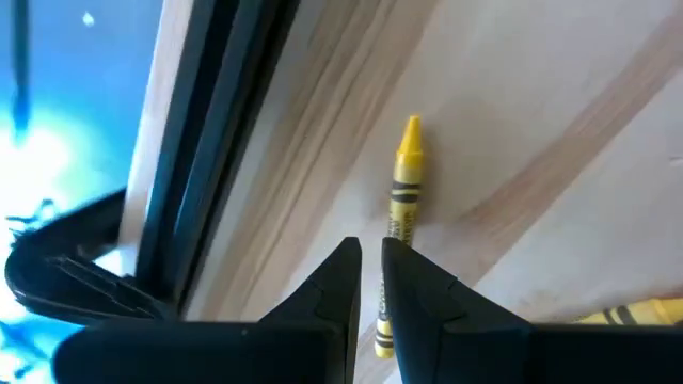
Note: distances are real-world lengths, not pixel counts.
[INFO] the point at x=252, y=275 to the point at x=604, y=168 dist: 13.0 cm
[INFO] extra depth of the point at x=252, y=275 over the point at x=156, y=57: 4.1 cm
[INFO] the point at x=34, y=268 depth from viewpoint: 13.7 cm
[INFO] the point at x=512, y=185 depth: 10.2 cm
